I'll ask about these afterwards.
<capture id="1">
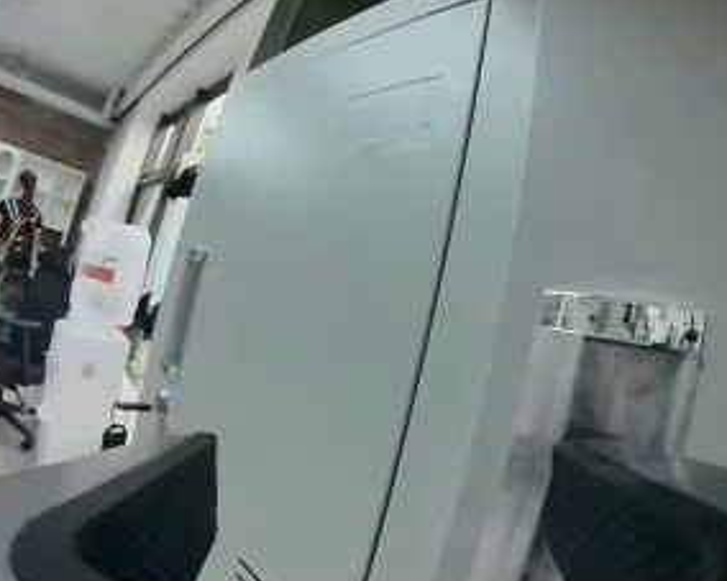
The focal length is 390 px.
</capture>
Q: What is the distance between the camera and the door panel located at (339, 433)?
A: Approximately 0.160 m
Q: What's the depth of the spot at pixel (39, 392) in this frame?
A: Approximately 1.784 m
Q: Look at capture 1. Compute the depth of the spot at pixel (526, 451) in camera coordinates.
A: Approximately 0.106 m
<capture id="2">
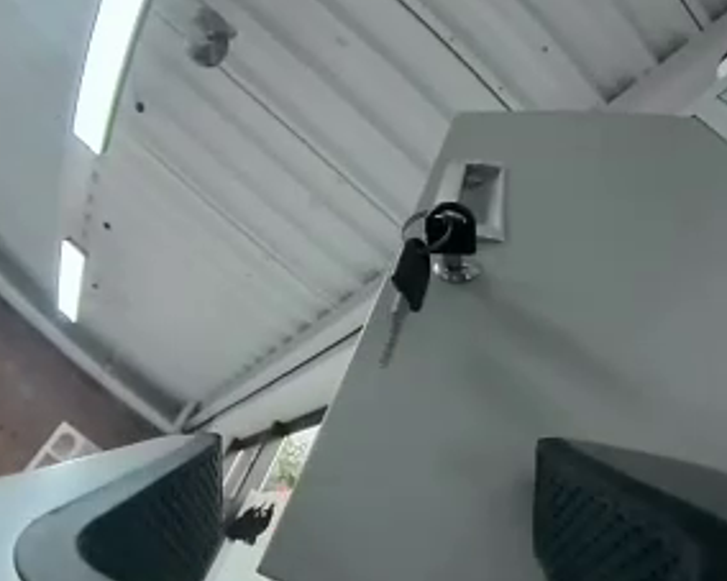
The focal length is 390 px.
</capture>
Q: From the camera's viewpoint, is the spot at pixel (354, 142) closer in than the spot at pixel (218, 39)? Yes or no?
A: No
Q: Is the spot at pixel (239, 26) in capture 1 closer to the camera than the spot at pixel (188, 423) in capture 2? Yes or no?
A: Yes
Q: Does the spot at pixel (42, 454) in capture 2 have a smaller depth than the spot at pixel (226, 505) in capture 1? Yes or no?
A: No
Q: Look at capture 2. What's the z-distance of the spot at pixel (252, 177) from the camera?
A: Approximately 1.892 m
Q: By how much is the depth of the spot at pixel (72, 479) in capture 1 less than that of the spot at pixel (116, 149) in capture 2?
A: 2.003 m
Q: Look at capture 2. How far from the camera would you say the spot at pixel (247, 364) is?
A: Approximately 3.107 m
